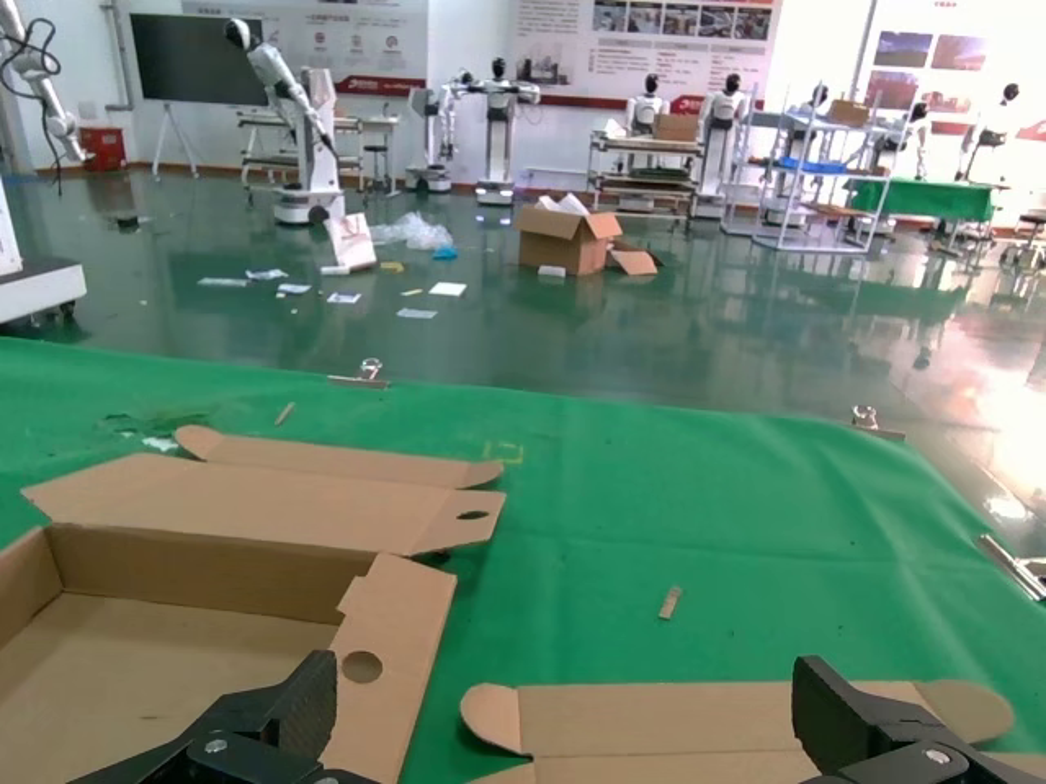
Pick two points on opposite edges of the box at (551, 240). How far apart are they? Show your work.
Actual size: about 56.8 cm
Opposite edges: (520, 238), (606, 245)
Apparent size = sqrt((606 - 520)^2 + (245 - 238)^2) = 86 px
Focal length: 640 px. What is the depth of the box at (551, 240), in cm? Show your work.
Distance = focal length * actual size / apparent size = 640 * 56.8 / 86 = 422.7 cm
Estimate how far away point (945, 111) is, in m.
4.994
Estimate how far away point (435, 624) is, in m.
0.357
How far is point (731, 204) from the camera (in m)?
5.432
